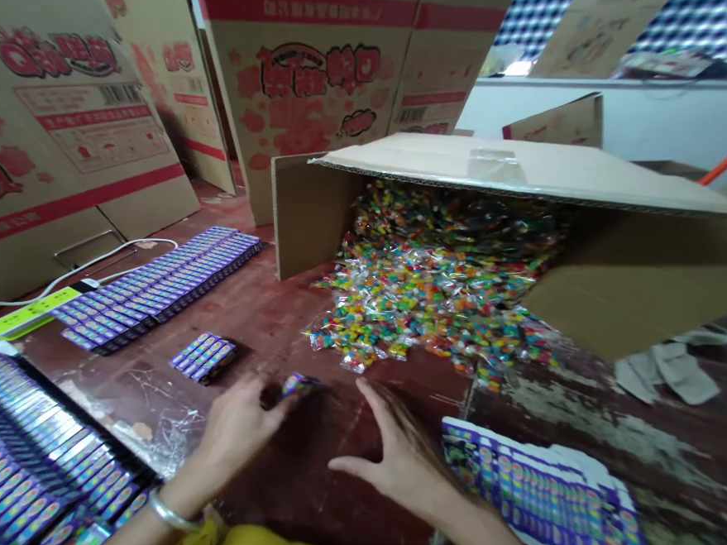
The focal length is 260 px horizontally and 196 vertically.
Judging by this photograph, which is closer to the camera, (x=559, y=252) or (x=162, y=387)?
(x=162, y=387)

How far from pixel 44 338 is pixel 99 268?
0.250m

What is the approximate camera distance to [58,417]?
0.343 m

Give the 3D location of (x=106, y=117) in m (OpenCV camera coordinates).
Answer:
(-0.569, -0.461, 0.475)

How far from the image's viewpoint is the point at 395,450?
0.286 metres

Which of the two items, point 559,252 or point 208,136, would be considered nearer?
point 559,252

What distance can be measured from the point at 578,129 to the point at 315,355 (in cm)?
248.2

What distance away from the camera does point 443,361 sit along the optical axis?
49.8 centimetres

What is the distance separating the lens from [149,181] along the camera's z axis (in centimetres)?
61.8

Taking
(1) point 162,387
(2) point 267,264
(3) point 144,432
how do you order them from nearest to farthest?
(3) point 144,432 < (1) point 162,387 < (2) point 267,264

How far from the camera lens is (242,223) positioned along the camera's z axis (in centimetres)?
79.2

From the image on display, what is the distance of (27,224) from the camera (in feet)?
1.332

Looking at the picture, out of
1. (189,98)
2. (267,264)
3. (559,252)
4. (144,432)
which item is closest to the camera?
(144,432)

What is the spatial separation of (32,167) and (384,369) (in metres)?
0.851

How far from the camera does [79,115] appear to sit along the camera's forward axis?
0.433 metres

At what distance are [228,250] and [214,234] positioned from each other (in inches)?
4.04

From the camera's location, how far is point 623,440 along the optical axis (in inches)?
17.74

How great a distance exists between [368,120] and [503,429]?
92.4cm

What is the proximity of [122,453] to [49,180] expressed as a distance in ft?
2.295

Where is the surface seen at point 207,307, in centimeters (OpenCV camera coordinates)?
(-33.9, 10.1, 50.6)

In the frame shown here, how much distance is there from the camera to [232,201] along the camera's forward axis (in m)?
0.910

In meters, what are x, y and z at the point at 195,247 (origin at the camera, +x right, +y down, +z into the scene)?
(-0.433, -0.085, 0.594)

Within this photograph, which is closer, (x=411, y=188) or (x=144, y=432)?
(x=144, y=432)
